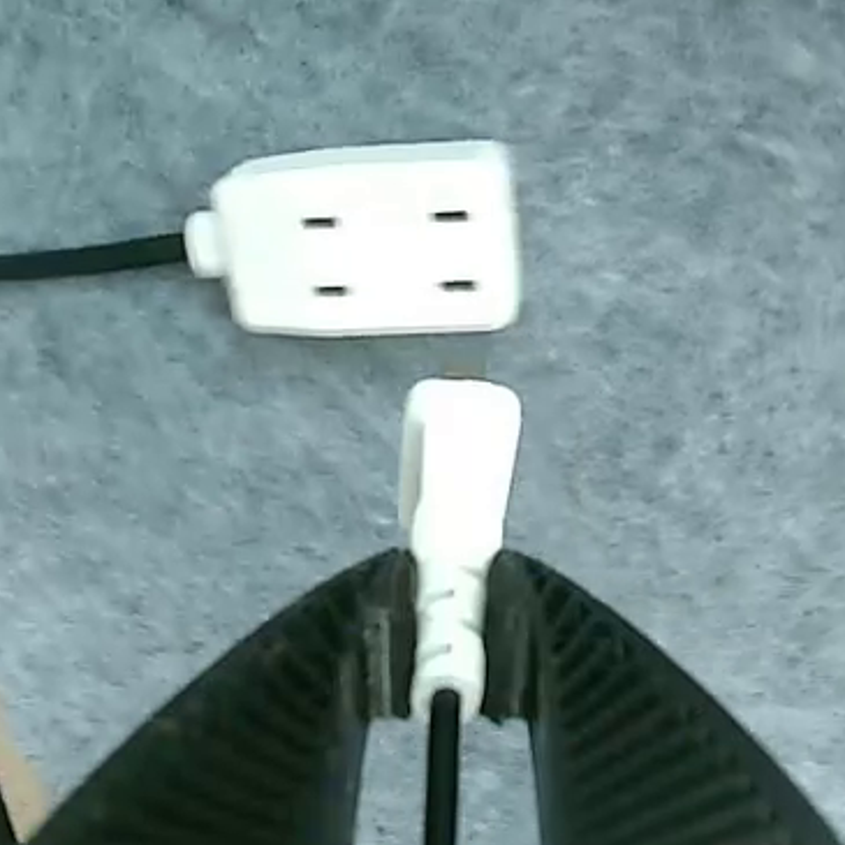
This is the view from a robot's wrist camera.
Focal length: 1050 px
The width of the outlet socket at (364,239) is 3.5 cm.
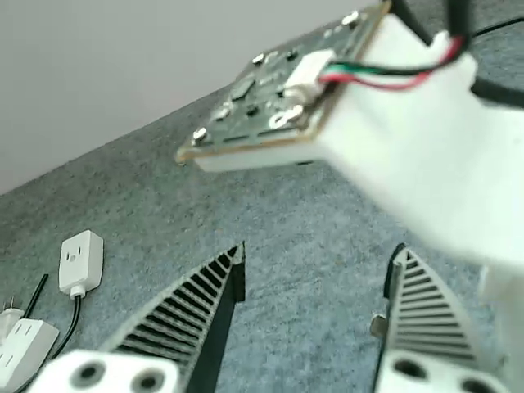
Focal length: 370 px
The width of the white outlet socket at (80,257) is 3.7 cm.
